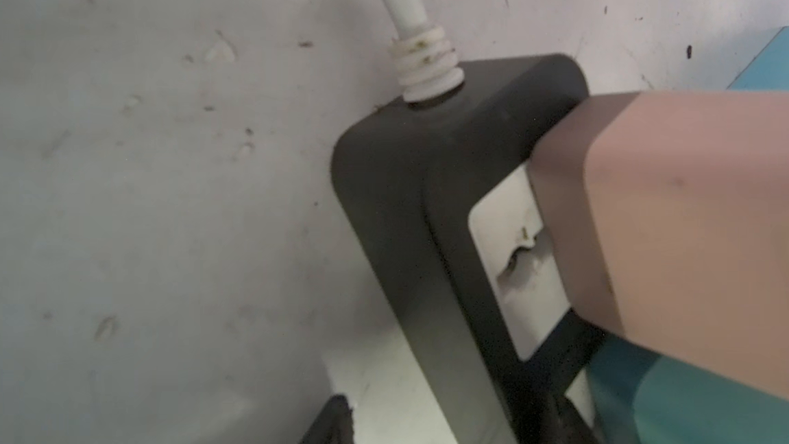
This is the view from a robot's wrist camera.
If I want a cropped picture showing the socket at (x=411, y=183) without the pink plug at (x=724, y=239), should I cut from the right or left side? right
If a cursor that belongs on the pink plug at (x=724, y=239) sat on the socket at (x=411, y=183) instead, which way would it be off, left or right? left
